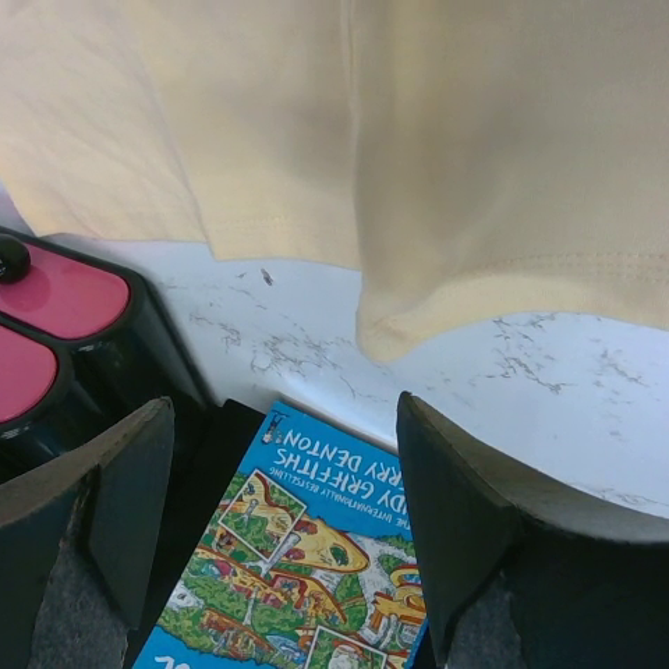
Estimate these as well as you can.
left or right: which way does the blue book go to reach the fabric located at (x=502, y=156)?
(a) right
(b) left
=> a
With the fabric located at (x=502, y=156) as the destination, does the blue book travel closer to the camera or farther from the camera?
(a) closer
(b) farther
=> a
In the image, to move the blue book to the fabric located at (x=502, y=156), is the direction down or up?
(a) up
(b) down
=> a
